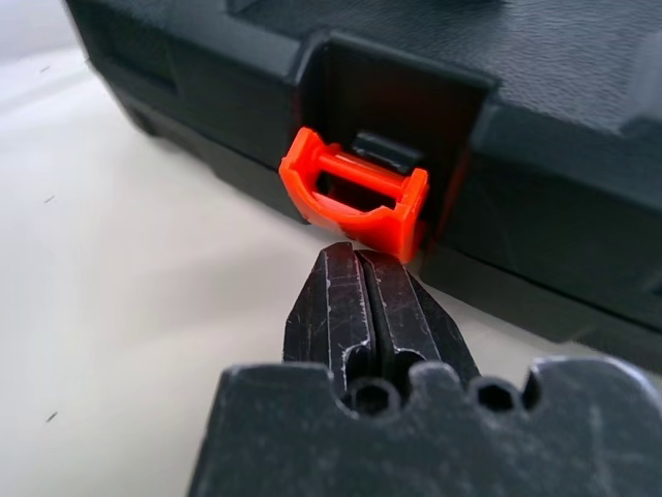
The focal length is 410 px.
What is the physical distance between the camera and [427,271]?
10.2 centimetres

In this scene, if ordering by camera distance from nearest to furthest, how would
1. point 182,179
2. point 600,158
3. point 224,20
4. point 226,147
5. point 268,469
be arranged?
point 268,469 < point 600,158 < point 224,20 < point 226,147 < point 182,179

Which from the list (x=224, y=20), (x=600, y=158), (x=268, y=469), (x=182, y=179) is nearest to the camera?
(x=268, y=469)

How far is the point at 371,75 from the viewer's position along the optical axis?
3.19 inches

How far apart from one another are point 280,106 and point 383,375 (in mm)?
59

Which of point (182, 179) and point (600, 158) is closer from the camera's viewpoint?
point (600, 158)

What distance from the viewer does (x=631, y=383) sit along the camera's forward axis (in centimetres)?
5.2

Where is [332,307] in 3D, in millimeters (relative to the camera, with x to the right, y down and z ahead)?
(1, 10, 70)

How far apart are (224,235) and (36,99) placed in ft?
0.391

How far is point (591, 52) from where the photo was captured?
7.6 cm

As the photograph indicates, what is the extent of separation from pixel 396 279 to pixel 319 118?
3.8cm

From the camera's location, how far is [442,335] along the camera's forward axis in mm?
66

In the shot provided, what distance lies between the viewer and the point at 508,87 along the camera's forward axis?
2.83 inches

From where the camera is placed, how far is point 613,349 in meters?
0.095

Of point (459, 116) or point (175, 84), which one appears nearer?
point (459, 116)

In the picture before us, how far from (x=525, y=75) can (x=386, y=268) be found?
4.4 cm

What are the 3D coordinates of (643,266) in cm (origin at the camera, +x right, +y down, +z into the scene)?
(5.6, 0.3, 7.1)

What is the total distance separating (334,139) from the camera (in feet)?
0.306

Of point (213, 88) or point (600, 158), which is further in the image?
point (213, 88)

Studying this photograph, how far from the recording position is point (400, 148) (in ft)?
0.276

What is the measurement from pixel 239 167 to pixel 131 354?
0.199 ft

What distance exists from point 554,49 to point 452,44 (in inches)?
0.75

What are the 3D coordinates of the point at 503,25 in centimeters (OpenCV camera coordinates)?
(3.6, -4.4, 8.1)
